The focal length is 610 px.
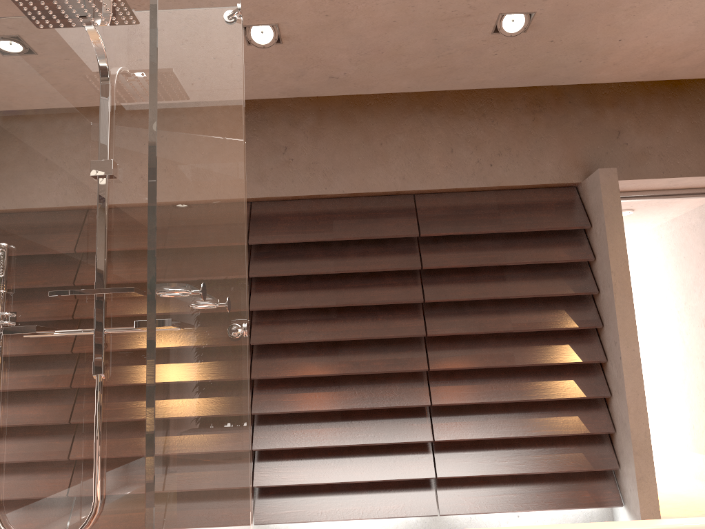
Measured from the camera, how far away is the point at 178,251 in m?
1.15

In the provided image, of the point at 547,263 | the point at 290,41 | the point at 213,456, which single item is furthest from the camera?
the point at 547,263

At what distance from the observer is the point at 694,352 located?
147 inches

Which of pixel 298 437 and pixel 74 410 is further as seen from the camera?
pixel 298 437

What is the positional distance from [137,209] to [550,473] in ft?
8.59

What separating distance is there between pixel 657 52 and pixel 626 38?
0.27 meters

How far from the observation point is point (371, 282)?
11.5 ft

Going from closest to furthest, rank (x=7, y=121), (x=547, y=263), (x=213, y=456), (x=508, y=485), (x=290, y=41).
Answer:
1. (x=213, y=456)
2. (x=7, y=121)
3. (x=290, y=41)
4. (x=508, y=485)
5. (x=547, y=263)

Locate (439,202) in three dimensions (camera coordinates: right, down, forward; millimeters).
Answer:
(517, -369, 3640)

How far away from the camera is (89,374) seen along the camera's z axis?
1.86 meters

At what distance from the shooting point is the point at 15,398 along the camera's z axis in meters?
1.85

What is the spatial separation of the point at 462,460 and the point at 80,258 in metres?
2.28

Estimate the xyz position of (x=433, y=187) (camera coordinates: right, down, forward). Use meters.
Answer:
(0.48, -0.45, 3.61)

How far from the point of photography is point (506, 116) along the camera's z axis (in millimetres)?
3684

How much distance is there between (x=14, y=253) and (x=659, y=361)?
137 inches

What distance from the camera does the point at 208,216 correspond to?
1.41 meters

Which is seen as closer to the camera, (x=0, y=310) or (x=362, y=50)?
(x=0, y=310)

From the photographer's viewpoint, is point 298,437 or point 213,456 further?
point 298,437

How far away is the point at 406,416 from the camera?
3.38m

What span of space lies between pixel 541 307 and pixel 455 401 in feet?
2.39

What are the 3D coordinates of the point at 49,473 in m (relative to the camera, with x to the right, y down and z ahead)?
(-0.90, 0.62, 1.81)

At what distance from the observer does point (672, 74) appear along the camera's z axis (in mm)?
3393

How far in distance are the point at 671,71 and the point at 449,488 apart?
8.46 ft
